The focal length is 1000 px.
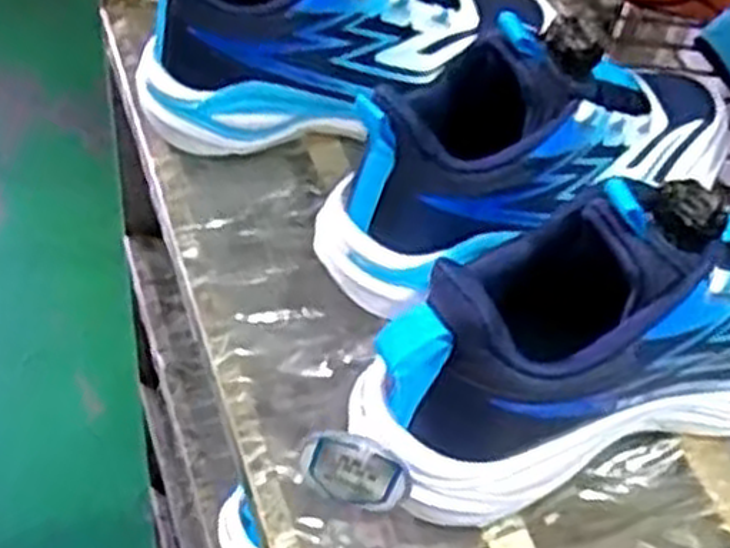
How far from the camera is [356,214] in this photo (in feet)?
1.572

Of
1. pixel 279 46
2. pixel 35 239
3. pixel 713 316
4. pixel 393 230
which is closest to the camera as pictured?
pixel 713 316

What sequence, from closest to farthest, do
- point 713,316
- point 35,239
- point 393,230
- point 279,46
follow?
point 713,316
point 393,230
point 279,46
point 35,239

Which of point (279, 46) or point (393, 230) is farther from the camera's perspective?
point (279, 46)

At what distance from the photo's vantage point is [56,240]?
5.559ft

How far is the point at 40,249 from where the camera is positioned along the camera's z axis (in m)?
1.694

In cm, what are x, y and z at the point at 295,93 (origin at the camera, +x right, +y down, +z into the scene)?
(-4.0, -9.9, 56.8)

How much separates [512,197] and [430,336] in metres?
0.133

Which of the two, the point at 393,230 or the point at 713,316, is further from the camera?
the point at 393,230

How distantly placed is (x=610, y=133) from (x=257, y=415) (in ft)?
0.695

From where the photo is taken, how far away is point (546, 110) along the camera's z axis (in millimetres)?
470

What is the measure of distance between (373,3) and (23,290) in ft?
4.206

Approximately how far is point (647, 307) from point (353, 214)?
0.482 feet

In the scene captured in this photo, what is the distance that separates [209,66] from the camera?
1.801ft

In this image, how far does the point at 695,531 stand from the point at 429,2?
11.70 inches

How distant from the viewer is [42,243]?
1.698 m

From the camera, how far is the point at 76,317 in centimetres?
160.2

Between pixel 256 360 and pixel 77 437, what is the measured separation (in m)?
1.092

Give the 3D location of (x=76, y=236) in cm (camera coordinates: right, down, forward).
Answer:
(-49.3, -6.6, 168.4)

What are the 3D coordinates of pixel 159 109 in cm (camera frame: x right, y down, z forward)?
(-11.5, -9.1, 56.0)

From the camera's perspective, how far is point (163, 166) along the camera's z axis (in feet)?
1.813

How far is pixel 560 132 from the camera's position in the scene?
1.535 ft

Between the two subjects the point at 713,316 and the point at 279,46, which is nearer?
the point at 713,316
